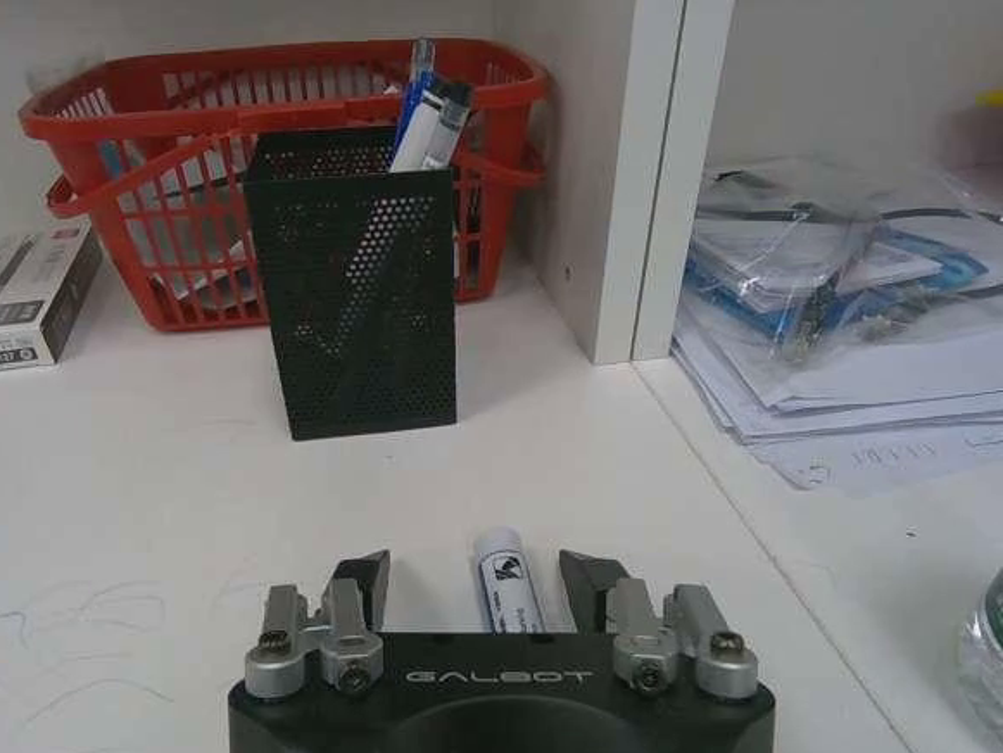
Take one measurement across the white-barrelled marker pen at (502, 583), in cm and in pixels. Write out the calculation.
True size ≈ 1.6 cm
Edges: (480, 589), (531, 577)
Apparent size = sqrt((531 - 480)^2 + (589 - 577)^2) = 52 px
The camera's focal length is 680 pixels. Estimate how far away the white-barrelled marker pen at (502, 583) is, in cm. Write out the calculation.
Distance = focal length * true size / apparent size = 680 * 1.6 / 52 = 20.9 cm
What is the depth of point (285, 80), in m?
0.435
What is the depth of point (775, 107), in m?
0.507
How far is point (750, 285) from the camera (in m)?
0.310
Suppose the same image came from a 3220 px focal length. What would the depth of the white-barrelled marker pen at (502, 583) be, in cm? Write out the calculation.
Distance = focal length * true size / apparent size = 3220 * 1.6 / 52 = 99.1 cm
